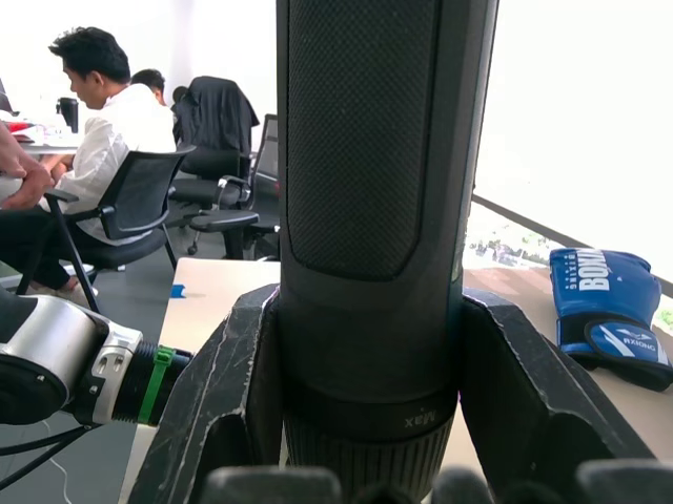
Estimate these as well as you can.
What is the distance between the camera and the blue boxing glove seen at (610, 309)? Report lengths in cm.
59.0
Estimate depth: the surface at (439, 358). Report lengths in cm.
7.5
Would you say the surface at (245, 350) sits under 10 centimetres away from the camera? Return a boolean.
True
